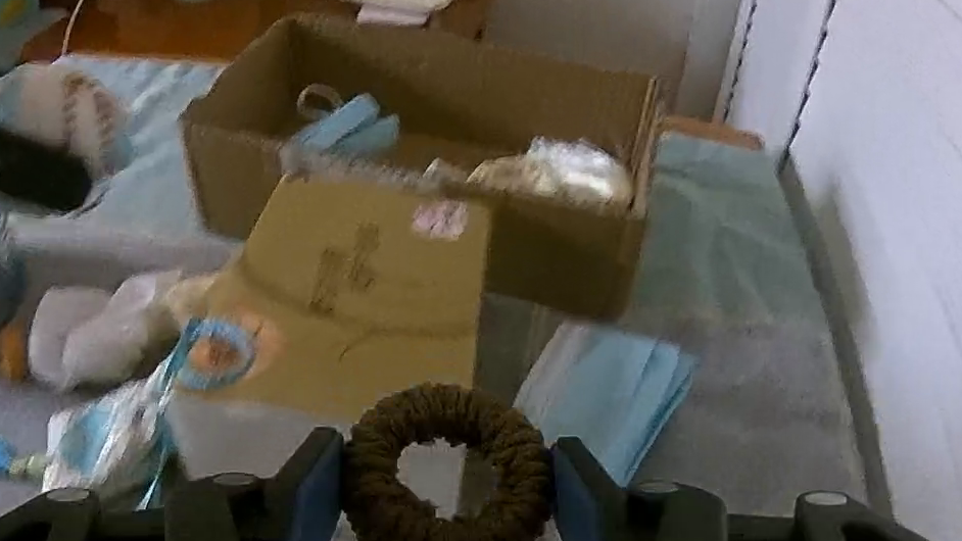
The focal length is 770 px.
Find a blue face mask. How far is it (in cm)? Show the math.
Pixel: (608, 387)
Endpoints: (542, 353), (664, 424)
Size in pixels = sqrt((664 - 542)**2 + (424 - 353)**2) = 141 px
Real size ~ 5.4 cm
Depth = focal length * real size / size in pixels = 770 * 5.4 / 141 = 29.5 cm
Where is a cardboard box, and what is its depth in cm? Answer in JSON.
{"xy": [472, 101], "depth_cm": 44.2}
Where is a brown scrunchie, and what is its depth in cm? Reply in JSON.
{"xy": [392, 521], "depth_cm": 12.6}
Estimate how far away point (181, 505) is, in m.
0.088
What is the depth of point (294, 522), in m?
0.094
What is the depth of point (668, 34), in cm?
99.1
